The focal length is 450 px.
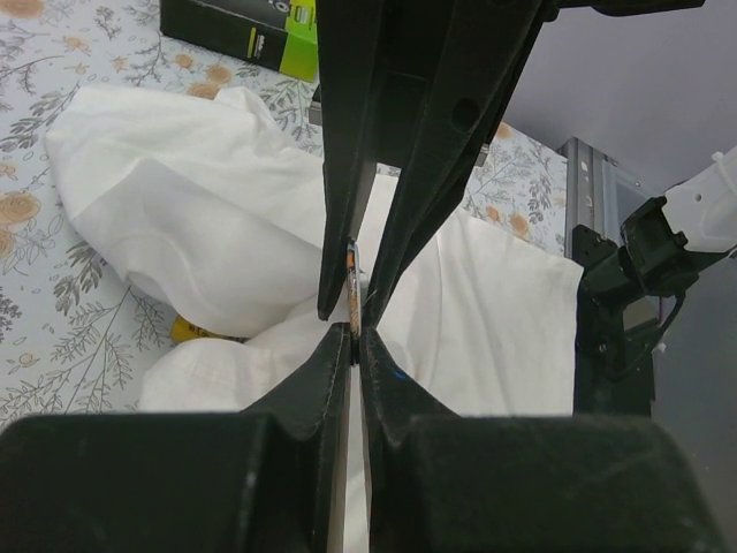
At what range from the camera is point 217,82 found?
1.665 ft

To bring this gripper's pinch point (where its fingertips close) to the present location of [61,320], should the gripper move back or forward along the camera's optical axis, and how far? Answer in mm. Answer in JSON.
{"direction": "forward", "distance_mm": 183}

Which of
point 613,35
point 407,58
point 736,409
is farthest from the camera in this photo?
point 613,35

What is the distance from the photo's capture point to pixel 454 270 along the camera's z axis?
494mm

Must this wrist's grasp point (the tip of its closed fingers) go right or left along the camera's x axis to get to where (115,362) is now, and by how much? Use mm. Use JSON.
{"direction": "left", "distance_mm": 179}

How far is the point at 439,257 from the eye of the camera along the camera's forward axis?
0.495 metres

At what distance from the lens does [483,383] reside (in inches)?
17.14

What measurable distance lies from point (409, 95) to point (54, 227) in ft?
1.106

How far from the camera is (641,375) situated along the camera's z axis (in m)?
0.523

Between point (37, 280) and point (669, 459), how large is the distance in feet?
1.337

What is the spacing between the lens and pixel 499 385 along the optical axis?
442mm

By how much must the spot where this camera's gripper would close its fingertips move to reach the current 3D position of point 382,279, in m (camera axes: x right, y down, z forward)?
(0.009, -0.018, 0.006)

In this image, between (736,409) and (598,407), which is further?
(736,409)

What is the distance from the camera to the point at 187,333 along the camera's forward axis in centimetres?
35.3

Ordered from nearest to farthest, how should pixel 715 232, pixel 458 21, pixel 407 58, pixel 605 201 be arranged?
pixel 458 21, pixel 407 58, pixel 715 232, pixel 605 201

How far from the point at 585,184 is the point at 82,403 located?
68.8 cm

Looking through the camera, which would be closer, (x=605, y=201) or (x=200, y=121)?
(x=200, y=121)

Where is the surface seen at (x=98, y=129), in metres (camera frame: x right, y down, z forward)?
(-0.237, -0.137, 0.406)

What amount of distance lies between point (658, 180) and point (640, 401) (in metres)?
0.427

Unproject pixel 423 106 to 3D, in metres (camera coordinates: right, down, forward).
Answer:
(0.021, -0.057, 0.148)

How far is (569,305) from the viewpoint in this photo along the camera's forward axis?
0.531 metres

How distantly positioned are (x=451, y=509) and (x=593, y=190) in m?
0.752

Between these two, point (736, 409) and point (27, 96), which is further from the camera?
point (736, 409)

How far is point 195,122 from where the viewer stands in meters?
0.452

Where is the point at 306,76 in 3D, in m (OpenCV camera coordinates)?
(-0.065, -0.251, 0.554)

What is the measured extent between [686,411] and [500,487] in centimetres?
63.4

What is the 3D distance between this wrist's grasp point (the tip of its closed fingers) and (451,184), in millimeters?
67
